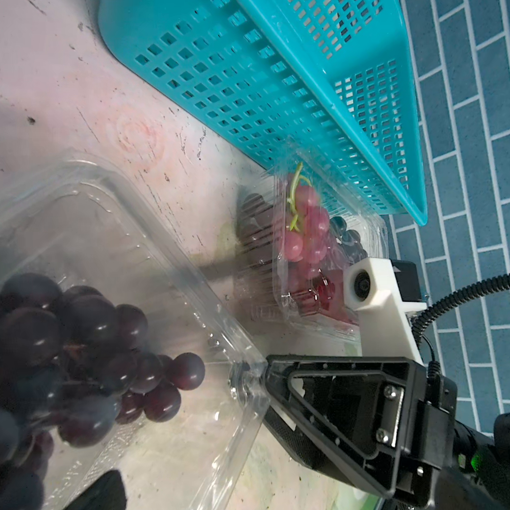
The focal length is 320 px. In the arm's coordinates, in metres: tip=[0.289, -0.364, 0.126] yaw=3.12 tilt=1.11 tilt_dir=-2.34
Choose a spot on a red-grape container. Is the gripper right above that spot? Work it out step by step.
Red-grape container: at (309, 227)
Spot straight below the gripper: (102, 434)
Offset right in the image: about 0.096 m
Offset up in the image: about 0.121 m
Image right, in the arm's axes = (cos(yaw), sin(yaw)) = (cos(3.12), sin(3.12)) = (-1.000, 0.022)
Image up, in the arm's axes = (-sin(yaw), cos(yaw)) = (-0.022, -1.000)
Move = offset right * image right + offset up * image up = 0.096 * (-1.000, 0.022) + 0.121 * (-0.022, -1.000) = (-0.099, -0.119) m
New position = tip + move = (0.289, -0.364) + (-0.099, -0.119) = (0.190, -0.483) m
Distance to move = sqrt((-0.099)^2 + (-0.119)^2) = 0.155 m
Lined up (within 0.02 m)? 0.155 >= 0.02, so no
